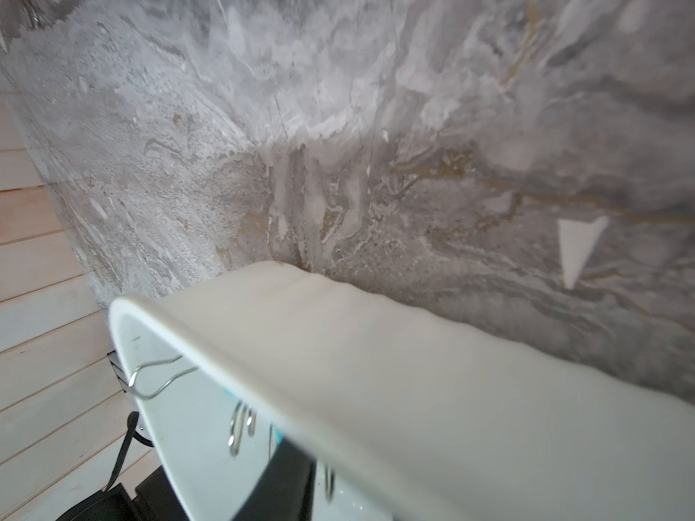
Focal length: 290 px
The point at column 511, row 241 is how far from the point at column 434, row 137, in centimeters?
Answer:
3.6 centimeters
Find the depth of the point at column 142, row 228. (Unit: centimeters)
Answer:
23.7 centimeters
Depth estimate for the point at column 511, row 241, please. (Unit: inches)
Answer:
3.3 inches
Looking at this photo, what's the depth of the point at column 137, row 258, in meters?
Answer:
0.268 meters
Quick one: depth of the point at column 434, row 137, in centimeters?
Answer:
8.6 centimeters
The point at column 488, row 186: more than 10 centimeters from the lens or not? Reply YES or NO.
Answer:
NO
